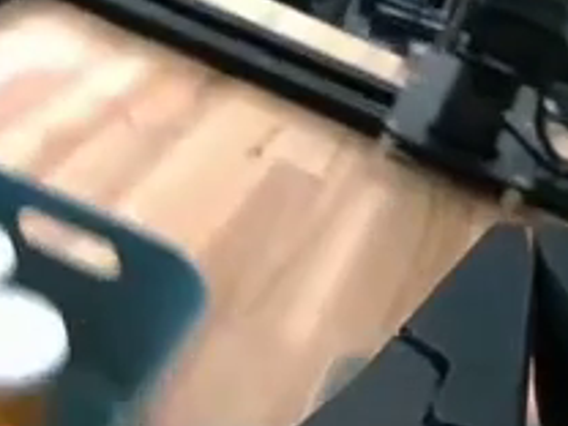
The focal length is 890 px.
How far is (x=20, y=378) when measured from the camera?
344mm

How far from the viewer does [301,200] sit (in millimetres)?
614

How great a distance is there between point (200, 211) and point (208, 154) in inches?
2.71

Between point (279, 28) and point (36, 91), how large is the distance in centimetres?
27.2

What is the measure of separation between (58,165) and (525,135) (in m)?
0.354

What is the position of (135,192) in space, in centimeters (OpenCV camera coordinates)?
(-8.8, -1.4, 57.2)

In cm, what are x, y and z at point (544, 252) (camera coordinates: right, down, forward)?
(2.8, 0.4, 9.3)

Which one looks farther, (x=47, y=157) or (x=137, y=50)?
(x=137, y=50)

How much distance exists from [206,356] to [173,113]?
0.786 feet

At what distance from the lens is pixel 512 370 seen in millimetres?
68

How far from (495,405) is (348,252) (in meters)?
0.520

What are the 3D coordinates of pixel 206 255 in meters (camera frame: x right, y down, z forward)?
(-0.042, 0.023, 0.541)

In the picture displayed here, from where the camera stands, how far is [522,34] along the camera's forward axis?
63.9 cm

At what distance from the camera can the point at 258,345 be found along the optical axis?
49.0 cm

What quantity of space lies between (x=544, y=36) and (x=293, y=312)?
28.8 centimetres

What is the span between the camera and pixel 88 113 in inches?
24.82

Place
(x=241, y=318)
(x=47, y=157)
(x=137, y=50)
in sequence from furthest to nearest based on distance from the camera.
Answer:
1. (x=137, y=50)
2. (x=47, y=157)
3. (x=241, y=318)

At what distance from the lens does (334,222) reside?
60.3cm

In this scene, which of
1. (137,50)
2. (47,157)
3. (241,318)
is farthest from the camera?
(137,50)

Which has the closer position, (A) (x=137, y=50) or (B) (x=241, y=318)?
(B) (x=241, y=318)

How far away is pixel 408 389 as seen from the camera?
2.62 inches

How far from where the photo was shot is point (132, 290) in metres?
0.418
